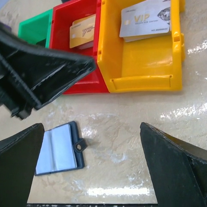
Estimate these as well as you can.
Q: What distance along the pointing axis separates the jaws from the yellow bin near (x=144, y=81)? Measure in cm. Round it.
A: About 12 cm, forward only.
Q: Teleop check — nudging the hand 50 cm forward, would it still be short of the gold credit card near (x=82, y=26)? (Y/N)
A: N
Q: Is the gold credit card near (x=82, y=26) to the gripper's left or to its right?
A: Left, no doubt.
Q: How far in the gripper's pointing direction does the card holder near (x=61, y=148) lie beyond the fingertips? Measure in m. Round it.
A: Approx. 0.09 m.
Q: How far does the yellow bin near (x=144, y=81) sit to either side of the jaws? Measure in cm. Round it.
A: 8 cm to the right, approximately.
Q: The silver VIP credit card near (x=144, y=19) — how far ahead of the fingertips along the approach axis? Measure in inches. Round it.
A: The silver VIP credit card near (x=144, y=19): 8 in.
